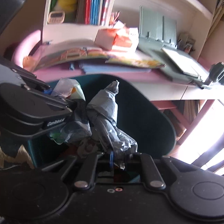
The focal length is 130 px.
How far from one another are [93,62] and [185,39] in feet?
2.97

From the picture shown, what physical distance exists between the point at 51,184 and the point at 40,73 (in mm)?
279

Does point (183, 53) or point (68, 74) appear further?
point (183, 53)

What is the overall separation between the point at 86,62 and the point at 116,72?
81mm

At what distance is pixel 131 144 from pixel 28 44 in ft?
1.32

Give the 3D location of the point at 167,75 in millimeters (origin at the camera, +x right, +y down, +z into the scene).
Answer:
(175, -119, 372)

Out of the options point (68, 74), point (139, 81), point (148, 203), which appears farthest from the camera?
point (139, 81)

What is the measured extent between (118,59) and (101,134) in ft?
0.81

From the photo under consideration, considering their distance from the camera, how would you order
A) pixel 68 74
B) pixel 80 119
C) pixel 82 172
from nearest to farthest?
1. pixel 82 172
2. pixel 80 119
3. pixel 68 74

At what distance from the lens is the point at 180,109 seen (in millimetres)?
1136

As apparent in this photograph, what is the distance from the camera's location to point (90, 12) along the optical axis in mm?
434

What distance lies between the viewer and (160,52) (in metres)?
0.50

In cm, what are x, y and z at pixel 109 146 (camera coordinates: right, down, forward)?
(-0.2, 3.5, 13.0)

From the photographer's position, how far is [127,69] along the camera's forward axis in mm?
333

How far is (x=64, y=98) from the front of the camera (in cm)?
15.5

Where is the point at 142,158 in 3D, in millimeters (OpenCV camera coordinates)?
(21, 33, 85)

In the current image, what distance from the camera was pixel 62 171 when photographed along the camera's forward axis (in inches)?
2.55

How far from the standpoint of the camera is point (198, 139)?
1295 millimetres

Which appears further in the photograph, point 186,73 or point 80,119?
point 186,73

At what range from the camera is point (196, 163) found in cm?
36.1

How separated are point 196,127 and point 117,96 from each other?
3.316 feet

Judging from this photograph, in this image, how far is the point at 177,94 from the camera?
0.45 m

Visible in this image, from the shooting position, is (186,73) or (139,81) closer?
(139,81)
